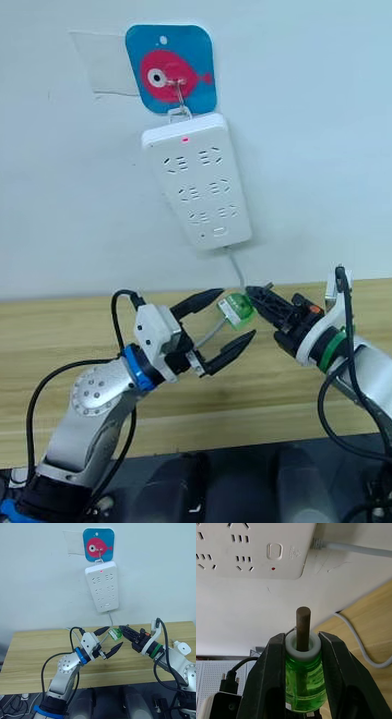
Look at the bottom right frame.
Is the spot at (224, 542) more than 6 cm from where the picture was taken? yes
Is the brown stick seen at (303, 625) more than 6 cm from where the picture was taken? yes
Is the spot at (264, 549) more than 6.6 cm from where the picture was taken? yes
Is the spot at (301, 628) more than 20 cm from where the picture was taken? no
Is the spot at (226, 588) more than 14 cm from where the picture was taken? yes
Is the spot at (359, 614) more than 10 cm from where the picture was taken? yes
